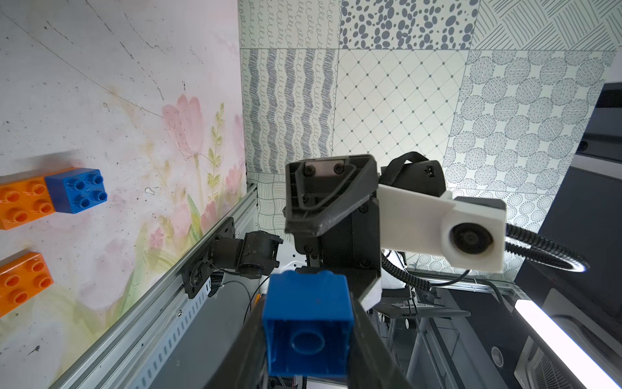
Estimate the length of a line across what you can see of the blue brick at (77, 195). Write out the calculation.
Real span ≈ 3.6 cm
Edges: (71, 170), (81, 210)
Apparent span = √((81 − 71)² + (210 − 170)²) = 41 px
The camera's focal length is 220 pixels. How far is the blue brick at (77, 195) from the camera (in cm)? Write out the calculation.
Distance from the camera = focal length × real span / apparent span = 220 × 3.6 / 41 = 19.3 cm
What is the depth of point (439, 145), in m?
0.66
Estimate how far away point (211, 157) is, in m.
0.47
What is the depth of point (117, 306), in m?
0.28
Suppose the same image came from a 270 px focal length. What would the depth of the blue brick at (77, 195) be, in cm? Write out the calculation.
Distance from the camera = focal length × real span / apparent span = 270 × 3.6 / 41 = 23.7 cm
